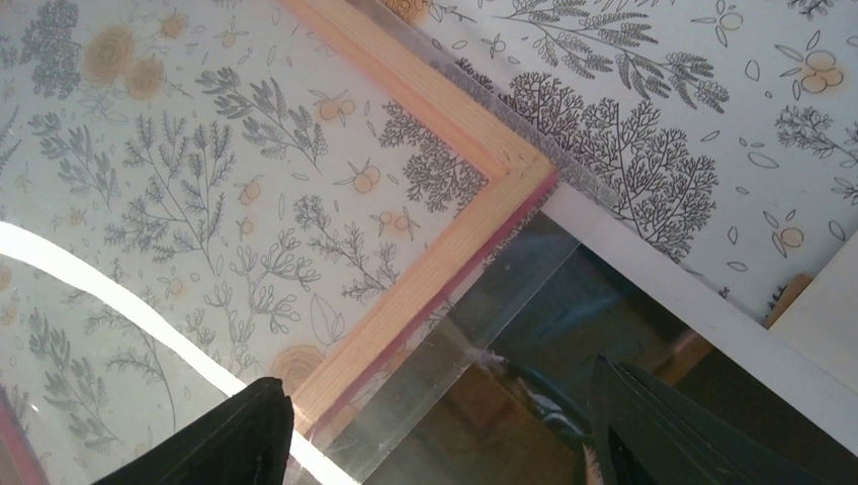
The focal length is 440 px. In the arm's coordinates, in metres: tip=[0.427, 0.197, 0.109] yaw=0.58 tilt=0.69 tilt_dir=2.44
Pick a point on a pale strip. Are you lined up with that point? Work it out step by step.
Pale strip: at (25, 247)
Where the gripper would land if lowered straight down: (495, 371)
Gap right in the image ≈ -0.303 m
Gap up in the image ≈ 0.074 m
Image right, in the arm's axes = (cos(yaw), sin(yaw)) = (cos(0.58), sin(0.58)) = (0.836, 0.548)
Image up, in the arm's axes = (-sin(yaw), cos(yaw)) = (-0.548, 0.836)
Move = gap right × image right + gap up × image up = -0.303 × (0.836, 0.548) + 0.074 × (-0.548, 0.836) = (-0.294, -0.104) m
Goal = tip + move = (0.427, 0.197) + (-0.294, -0.104) = (0.133, 0.093) m
Distance to move = √((-0.294)² + (-0.104)²) = 0.312 m
Lined up (within 0.02 m)? 0.312 ≥ 0.02, so no
